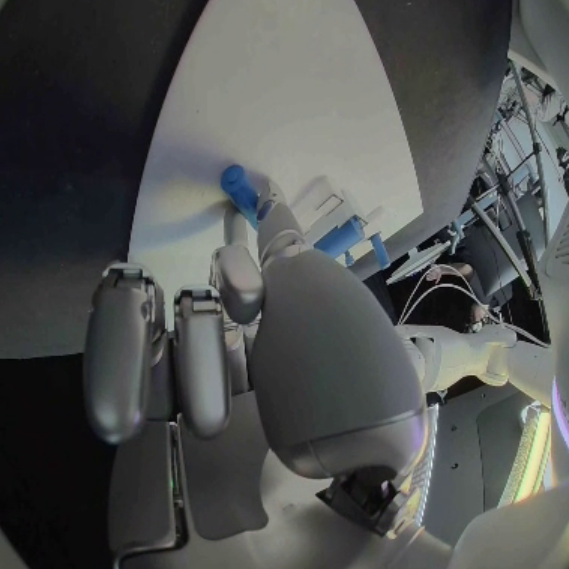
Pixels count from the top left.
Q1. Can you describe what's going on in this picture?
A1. A grey robotic hand reaches over a pale work surface, with its fingertips at a blue cylindrical piece. A white and blue object lies nearby on the same surface. Dark areas flank the surface, and the right side shows cables, metal framing and a glowing yellowish light strip.

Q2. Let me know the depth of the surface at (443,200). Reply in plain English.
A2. Depth: 31.3 cm.

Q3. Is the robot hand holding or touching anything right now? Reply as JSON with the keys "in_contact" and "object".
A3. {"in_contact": true, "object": "blue cylindrical piece"}

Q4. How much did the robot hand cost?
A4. Can't tell from the photo.

